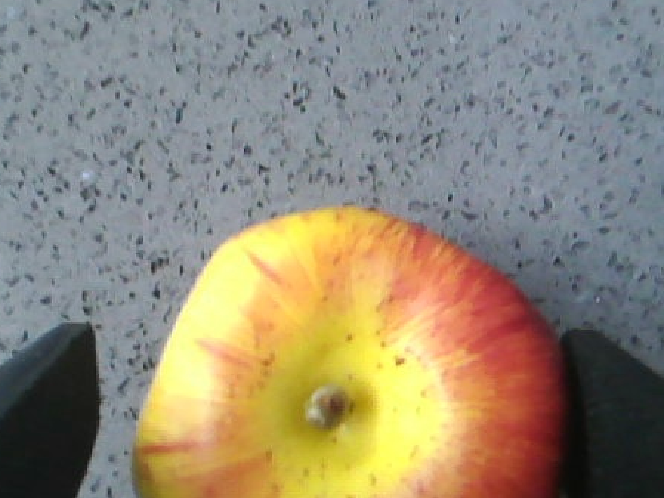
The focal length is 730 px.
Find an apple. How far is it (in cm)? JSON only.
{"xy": [354, 413], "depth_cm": 10.4}
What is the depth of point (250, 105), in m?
0.18
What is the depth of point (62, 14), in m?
0.19
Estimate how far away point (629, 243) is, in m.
0.17
